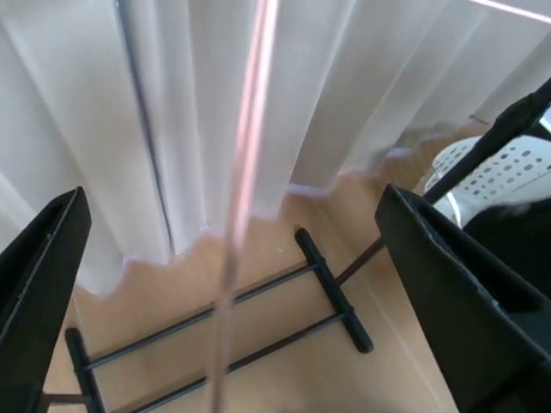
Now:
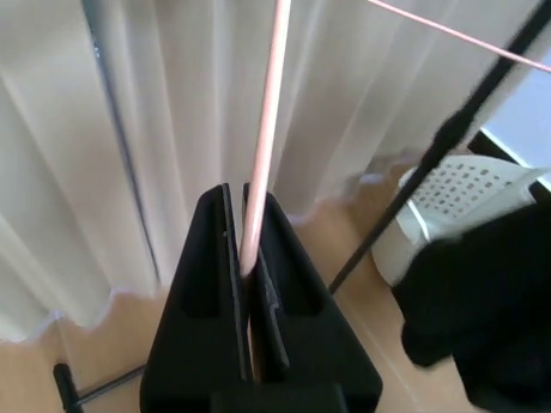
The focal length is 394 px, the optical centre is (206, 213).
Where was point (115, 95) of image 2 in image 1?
[134, 54]
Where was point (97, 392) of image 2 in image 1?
[109, 357]
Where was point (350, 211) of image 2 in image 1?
[374, 185]
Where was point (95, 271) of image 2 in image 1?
[107, 238]
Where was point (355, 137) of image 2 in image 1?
[389, 108]
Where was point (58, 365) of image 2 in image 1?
[69, 329]
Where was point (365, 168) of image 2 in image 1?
[395, 142]
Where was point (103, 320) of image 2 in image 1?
[114, 286]
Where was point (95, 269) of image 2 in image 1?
[107, 236]
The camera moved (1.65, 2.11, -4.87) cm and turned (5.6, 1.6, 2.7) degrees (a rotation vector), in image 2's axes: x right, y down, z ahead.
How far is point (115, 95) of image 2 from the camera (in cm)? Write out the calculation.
In image 1: (134, 54)
Lens distortion: small
With the camera's turn undone = (134, 54) rotated by (-5.6, -1.6, -2.7) degrees = (119, 100)
Parallax in y = 100 - 95 = 5 px, too small to triangulate
Depth by eye ≈ 56.6 cm
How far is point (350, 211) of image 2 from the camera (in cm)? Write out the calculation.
In image 1: (374, 185)
Lens distortion: small
With the camera's turn undone = (374, 185) rotated by (-5.6, -1.6, -2.7) degrees = (360, 216)
Parallax in x = 360 - 350 = 10 px
Pixels from centre = 360 - 206 = 154 px
Depth = (focal length * move right - pixels from centre * move ahead) / parallax = (394 * 1.65 - 154 * (-4.87)) / 10 = (650.1 - (-749.98)) / 10 = 1400.08 / 10 = 140.0 cm
